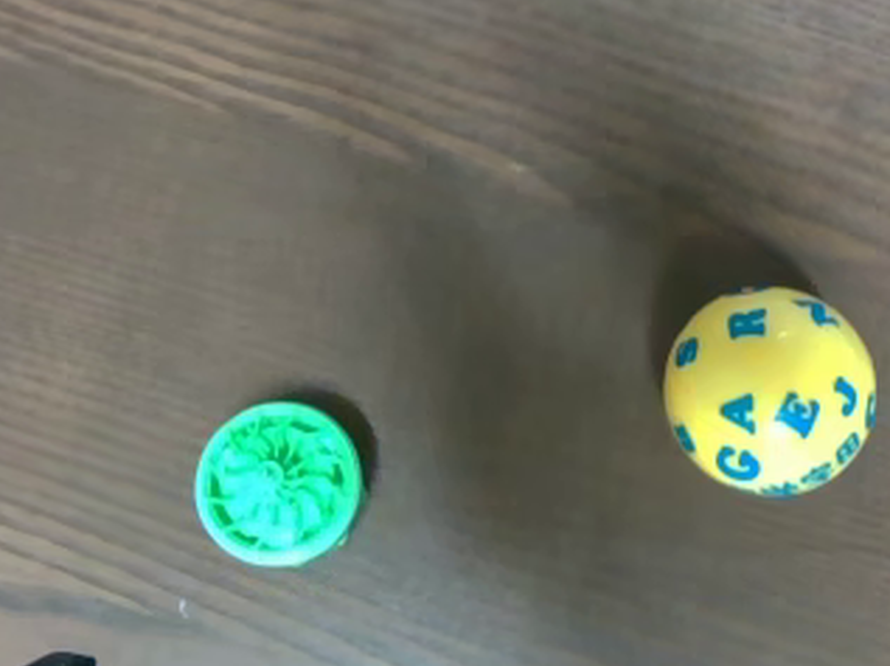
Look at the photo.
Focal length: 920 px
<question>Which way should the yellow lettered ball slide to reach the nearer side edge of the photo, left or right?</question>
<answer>Right</answer>
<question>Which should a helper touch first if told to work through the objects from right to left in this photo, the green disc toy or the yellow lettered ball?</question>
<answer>The yellow lettered ball</answer>
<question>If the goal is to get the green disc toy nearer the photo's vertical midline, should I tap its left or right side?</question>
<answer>Left</answer>
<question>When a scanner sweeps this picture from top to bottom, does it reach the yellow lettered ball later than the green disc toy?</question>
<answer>No</answer>
